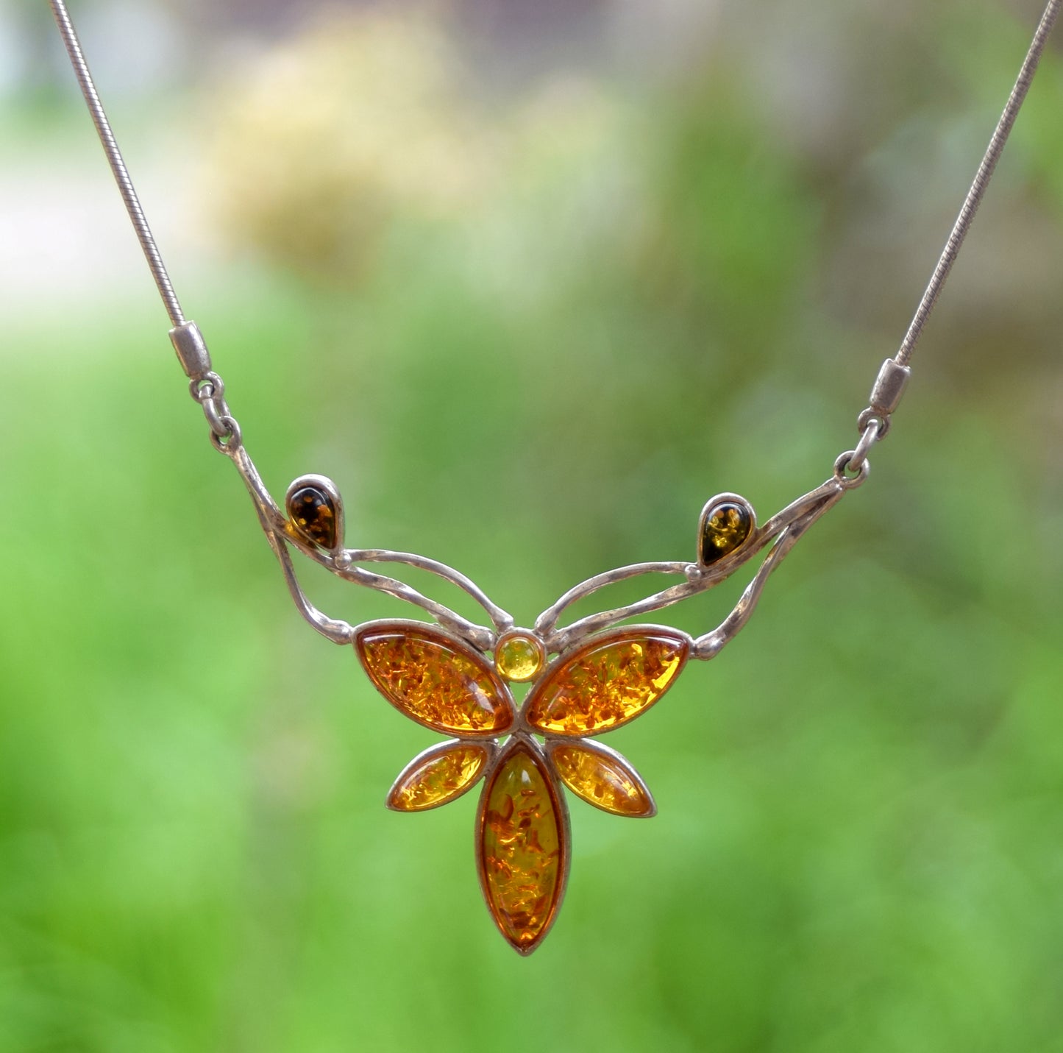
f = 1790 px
Work out whether the marquise-shaped amber stone @ (522, 848) or point (876, 904) is the more distant one.
point (876, 904)

Estimate how far from the lens point (36, 887) is. Report lengths in centimeters.
26.4cm

From the viewpoint of this shot, is point (902, 857) under 60cm away? Write 1 for yes and 0 for no.
1

